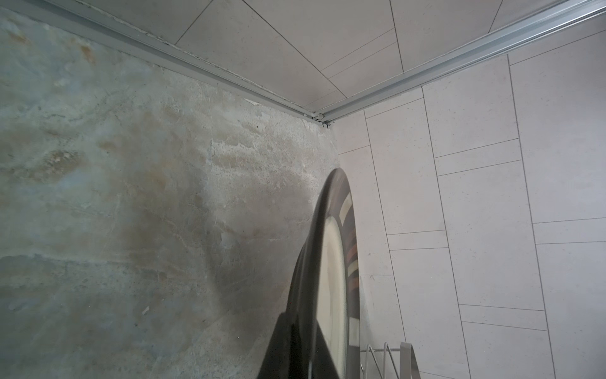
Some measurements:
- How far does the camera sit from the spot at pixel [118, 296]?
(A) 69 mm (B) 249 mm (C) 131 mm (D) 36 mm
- C
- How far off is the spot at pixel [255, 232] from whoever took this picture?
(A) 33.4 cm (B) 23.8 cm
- B
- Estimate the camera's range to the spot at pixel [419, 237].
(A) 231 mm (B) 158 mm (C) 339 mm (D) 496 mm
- D
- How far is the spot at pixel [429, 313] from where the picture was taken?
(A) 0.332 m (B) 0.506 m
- B
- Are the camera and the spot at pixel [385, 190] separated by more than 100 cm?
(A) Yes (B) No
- B
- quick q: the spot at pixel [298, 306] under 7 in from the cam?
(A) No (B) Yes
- B
